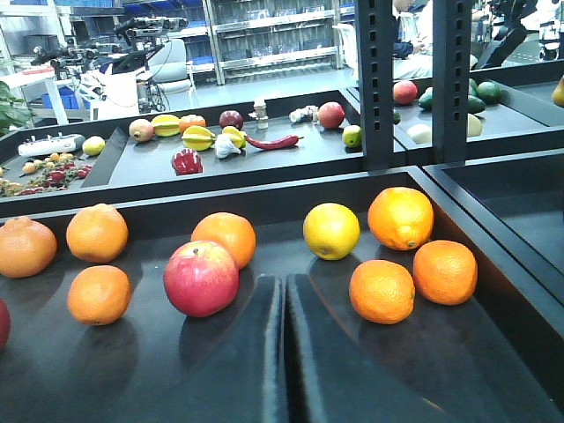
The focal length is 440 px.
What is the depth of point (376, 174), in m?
0.774
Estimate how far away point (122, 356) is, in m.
0.521
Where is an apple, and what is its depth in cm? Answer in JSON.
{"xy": [200, 277], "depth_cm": 53.0}
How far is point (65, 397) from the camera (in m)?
0.470
